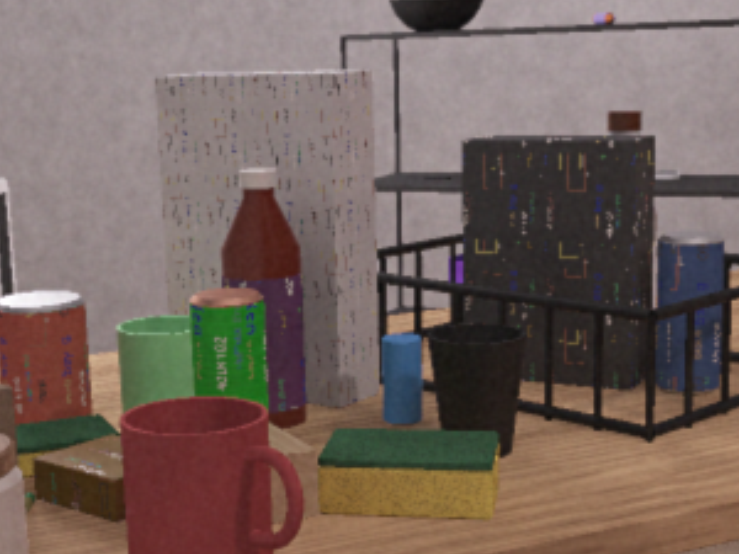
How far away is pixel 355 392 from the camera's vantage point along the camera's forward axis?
4.022 feet

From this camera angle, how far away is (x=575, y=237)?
124.7 cm

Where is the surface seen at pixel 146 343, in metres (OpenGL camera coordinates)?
(-0.178, -0.053, -1.135)

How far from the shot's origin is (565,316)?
4.140 feet

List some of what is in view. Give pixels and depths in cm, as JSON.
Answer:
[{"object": "cylinder", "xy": [402, 377], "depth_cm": 114.7}, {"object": "cup", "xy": [479, 377], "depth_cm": 103.8}, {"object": "bottle", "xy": [277, 274], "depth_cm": 112.9}]

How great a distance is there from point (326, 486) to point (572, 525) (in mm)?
160

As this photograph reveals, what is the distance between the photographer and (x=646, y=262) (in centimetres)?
126.3

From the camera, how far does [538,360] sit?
4.199 ft

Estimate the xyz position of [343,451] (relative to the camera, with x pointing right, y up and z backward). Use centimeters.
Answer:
(-1.7, -11.6, -94.9)

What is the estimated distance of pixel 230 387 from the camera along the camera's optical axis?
99.8cm

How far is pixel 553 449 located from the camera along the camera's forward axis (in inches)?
42.57

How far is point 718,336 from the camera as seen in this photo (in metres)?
1.223
